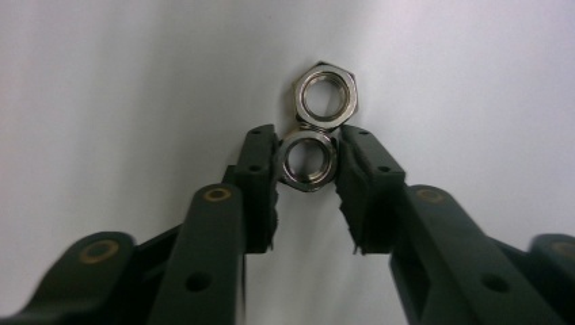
Q1. Looking at this photo, what's the depth of point (473, 134)?
A1. 10.6 centimetres

Q2. Looking at this photo, what's the depth of point (258, 191)?
A2. 7.6 centimetres

Q3. Measure the straight-line distance from point (335, 156) to the white table located at (102, 102).
A3. 8.7 centimetres

Q4. Compute the norm of the vector from point (64, 134) to point (473, 134).
A4. 15.2 centimetres

Q5. i need the depth for the white table located at (102, 102)
A5. 10.8 centimetres

Q6. please estimate depth for point (484, 109)
A6. 10.5 centimetres

Q7. Depth of point (335, 156) from the viewer?
A7. 9.3 centimetres

Q8. Tell me how far into the scene point (460, 37) sits, measured from the camera.
A8. 10.2 centimetres

